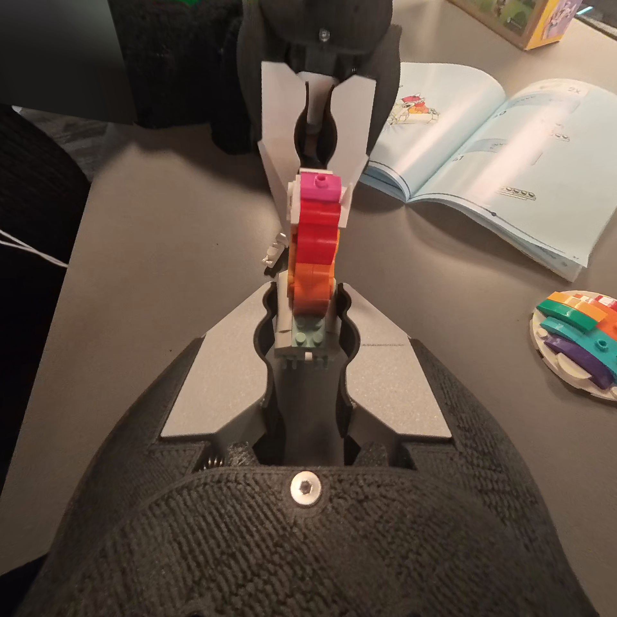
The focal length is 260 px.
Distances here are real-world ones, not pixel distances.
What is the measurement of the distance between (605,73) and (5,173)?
0.552 metres

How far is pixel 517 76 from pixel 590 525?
1.263ft

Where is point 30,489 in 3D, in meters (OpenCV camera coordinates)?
(-0.156, 0.102, 0.145)

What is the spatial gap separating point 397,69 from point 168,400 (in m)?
0.202

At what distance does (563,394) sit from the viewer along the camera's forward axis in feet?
0.454

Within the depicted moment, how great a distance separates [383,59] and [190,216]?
18.0 cm

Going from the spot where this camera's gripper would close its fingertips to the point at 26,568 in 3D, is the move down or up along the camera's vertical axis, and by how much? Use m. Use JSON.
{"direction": "down", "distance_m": 0.141}

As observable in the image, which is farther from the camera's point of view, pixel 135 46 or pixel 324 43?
pixel 135 46

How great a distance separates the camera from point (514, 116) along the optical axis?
0.213m

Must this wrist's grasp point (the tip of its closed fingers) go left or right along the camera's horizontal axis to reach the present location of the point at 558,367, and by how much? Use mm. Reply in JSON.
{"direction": "right", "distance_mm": 135}

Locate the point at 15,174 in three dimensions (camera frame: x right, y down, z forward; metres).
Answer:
(-0.239, -0.109, 0.212)

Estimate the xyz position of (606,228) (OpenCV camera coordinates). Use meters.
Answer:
(0.207, -0.056, 0.180)

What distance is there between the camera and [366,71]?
0.485 ft

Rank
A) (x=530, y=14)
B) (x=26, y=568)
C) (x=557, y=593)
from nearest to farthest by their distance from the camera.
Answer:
(x=557, y=593) < (x=26, y=568) < (x=530, y=14)

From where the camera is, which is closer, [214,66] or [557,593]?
[557,593]

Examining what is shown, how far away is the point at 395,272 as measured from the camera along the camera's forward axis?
0.601 feet

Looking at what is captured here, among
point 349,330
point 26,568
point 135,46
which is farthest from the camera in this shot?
point 135,46

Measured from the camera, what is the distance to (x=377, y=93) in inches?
5.88

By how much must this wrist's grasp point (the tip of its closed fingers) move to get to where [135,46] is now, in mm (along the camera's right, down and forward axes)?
(-164, -236, 93)

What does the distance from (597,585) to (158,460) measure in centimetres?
17.9

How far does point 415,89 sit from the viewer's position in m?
0.249

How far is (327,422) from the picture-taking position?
0.476ft

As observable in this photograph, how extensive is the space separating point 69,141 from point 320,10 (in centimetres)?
247.1

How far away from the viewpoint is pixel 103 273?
0.211 metres

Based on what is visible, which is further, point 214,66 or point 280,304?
point 214,66

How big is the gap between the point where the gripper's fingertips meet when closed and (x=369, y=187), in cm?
12.7

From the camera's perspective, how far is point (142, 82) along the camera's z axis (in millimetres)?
263
